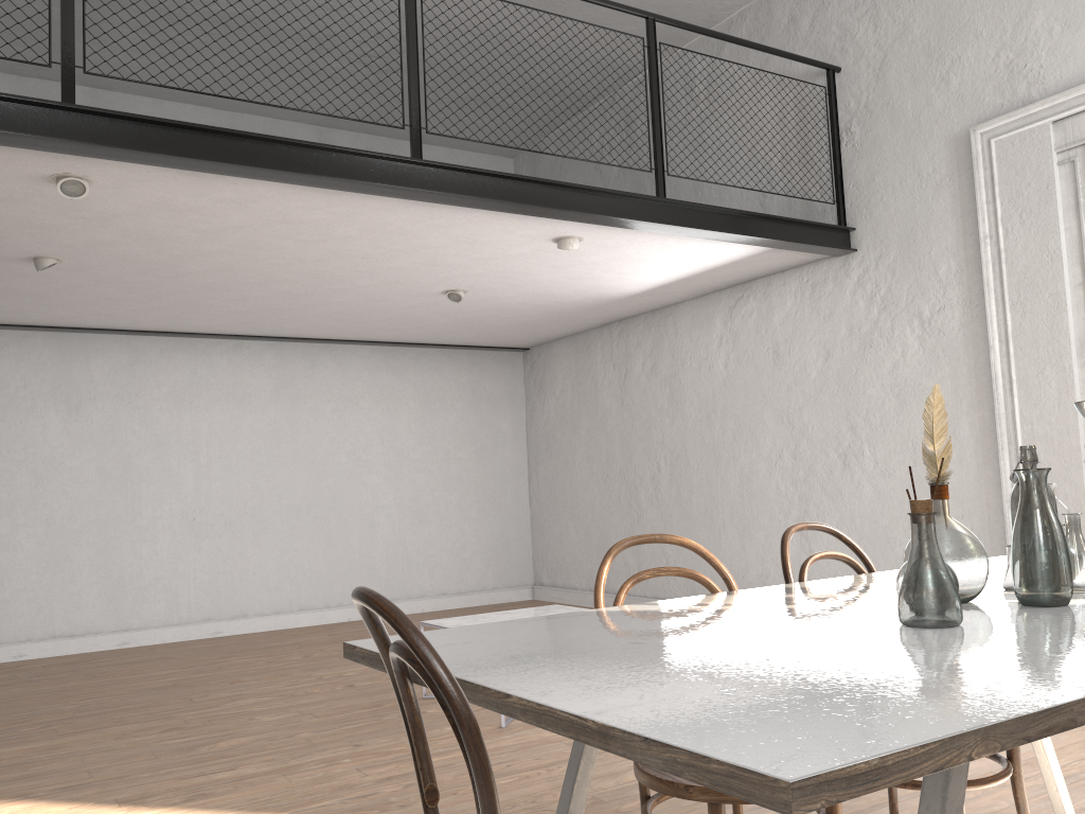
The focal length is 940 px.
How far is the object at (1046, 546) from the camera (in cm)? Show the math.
Opposite edges: (1032, 468), (1046, 607)
Physical span ≈ 26.3 cm
Apparent span = √((1046 - 1032)² + (607 - 468)²) = 140 px
Depth = focal length · physical span / apparent span = 940 · 26.3 / 140 = 176.6 cm
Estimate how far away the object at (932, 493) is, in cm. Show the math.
Opposite edges: (909, 465), (955, 581)
Physical span ≈ 22.8 cm
Apparent span = √((955 - 909)² + (581 - 465)²) = 125 px
Depth = focal length · physical span / apparent span = 940 · 22.8 / 125 = 171.5 cm
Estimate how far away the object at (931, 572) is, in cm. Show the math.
Opposite edges: (929, 498), (928, 627)
Physical span ≈ 21.9 cm
Apparent span = √((929 - 928)² + (627 - 498)²) = 129 px
Depth = focal length · physical span / apparent span = 940 · 21.9 / 129 = 159.6 cm
